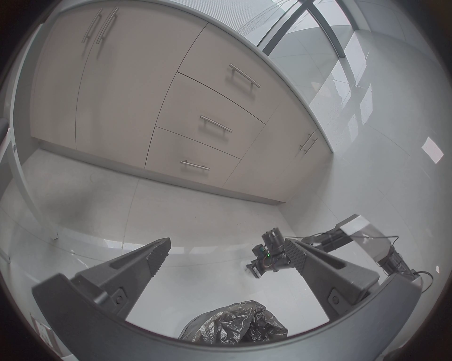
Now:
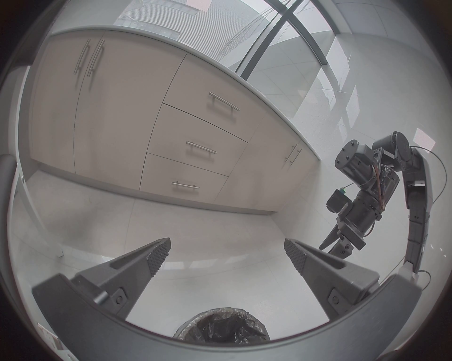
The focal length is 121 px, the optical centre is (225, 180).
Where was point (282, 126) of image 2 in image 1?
[301, 111]
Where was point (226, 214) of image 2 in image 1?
[233, 200]
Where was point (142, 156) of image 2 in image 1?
[149, 130]
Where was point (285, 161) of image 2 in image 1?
[299, 149]
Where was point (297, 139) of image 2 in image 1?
[313, 128]
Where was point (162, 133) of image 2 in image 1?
[174, 105]
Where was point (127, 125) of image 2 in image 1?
[136, 95]
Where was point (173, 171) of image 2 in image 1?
[183, 149]
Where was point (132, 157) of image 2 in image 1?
[139, 131]
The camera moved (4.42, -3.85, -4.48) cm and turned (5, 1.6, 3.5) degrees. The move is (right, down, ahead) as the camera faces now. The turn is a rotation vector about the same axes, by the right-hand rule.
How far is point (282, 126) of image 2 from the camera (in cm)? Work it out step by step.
In image 1: (301, 111)
Lens distortion: too large to triangulate
Estimated depth ≈ 63.7 cm
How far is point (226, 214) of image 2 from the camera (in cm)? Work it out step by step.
In image 1: (233, 200)
Lens distortion: small
With the camera's turn undone = (233, 200) rotated by (-5, -1.6, -3.5) degrees = (231, 211)
Shift in x = 231 − 226 = 5 px, too small to triangulate
Estimated depth ≈ 95.8 cm
